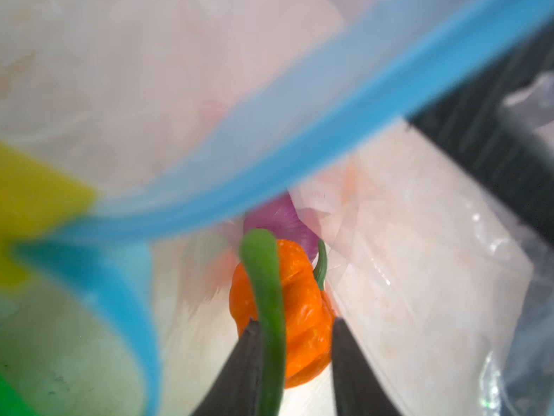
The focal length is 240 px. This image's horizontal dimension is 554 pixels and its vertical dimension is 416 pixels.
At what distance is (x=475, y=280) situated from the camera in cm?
34.1

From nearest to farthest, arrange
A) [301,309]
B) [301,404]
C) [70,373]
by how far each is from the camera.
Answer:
1. [301,309]
2. [70,373]
3. [301,404]

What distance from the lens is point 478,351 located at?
308 millimetres

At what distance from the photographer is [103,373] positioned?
19.4 centimetres

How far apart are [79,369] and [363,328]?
0.845 feet

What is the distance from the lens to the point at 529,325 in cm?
34.9

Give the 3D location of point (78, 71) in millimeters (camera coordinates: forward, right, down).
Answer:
(248, -199, -129)

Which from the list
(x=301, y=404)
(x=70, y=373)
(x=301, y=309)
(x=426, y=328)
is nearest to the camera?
(x=301, y=309)

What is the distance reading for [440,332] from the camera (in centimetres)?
29.7

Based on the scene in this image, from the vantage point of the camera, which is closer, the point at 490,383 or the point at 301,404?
the point at 301,404

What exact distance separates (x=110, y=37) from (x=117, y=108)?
8.5 cm

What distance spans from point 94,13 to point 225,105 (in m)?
0.165

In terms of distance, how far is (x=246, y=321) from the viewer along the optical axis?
139mm

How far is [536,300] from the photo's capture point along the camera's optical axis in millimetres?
370

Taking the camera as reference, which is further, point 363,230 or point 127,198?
point 363,230

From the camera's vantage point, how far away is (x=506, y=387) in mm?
306

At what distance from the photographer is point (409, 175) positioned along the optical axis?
35.9 centimetres

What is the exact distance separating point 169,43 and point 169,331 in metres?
0.296

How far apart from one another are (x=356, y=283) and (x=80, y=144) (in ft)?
1.033

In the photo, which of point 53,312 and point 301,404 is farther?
point 301,404

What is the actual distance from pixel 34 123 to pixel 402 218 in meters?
0.420

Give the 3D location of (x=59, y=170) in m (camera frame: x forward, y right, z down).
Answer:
(0.221, -0.190, -0.031)

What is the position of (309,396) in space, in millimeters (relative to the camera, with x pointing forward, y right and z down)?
(232, 32, 168)
